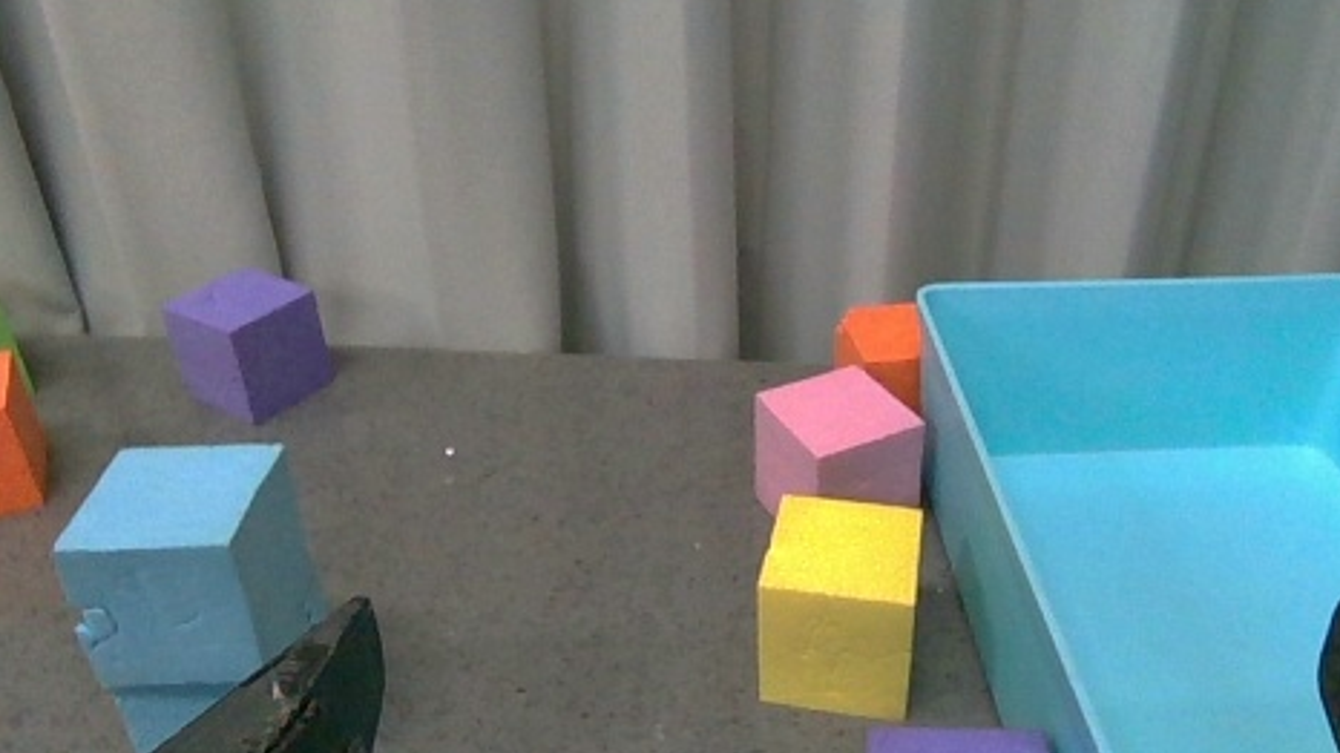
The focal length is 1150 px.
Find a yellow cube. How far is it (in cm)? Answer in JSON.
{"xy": [838, 581], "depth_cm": 43.6}
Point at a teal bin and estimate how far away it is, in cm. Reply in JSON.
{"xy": [1177, 467], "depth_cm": 60.6}
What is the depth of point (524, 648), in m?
0.49
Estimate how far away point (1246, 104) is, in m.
0.67
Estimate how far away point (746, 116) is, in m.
0.67
